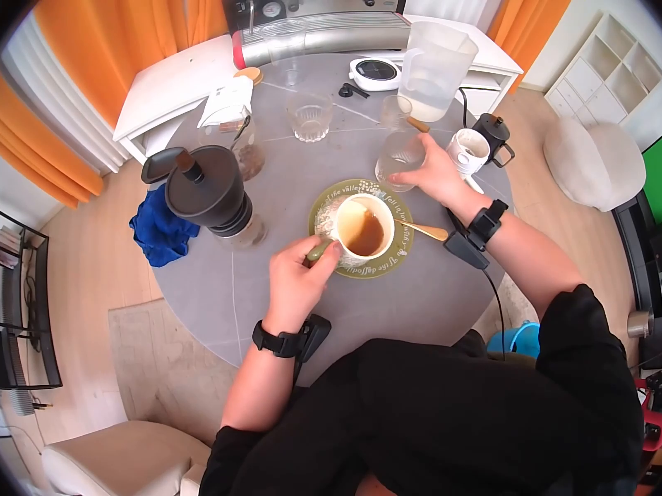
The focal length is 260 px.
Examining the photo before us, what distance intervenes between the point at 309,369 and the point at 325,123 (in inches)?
17.16

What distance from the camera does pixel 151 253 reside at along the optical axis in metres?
0.374

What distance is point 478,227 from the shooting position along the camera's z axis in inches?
11.83

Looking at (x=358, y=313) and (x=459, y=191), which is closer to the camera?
(x=459, y=191)

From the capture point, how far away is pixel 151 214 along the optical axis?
0.347 meters

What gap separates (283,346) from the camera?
0.285 meters

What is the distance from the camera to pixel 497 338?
836 mm

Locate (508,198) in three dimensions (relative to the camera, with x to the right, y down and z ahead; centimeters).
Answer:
(37.3, -10.7, 43.7)

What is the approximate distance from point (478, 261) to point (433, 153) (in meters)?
0.170

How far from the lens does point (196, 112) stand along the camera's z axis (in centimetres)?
50.1

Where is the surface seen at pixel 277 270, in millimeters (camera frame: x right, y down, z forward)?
(-62, 25, 290)

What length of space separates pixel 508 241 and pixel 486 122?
262mm

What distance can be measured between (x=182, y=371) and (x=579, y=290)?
124.4 centimetres

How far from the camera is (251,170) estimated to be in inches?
16.85

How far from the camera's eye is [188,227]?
0.400m

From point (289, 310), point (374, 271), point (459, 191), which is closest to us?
point (289, 310)

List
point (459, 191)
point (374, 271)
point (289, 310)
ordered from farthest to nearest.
point (374, 271) > point (459, 191) > point (289, 310)

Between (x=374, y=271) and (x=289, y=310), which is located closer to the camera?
(x=289, y=310)

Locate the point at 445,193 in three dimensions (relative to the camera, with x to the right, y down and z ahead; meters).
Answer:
(0.158, -0.077, 0.326)

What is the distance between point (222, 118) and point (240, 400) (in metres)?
0.526

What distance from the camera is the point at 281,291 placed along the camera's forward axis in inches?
11.19

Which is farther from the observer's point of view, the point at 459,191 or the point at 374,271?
the point at 374,271

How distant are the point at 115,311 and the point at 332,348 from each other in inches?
50.67
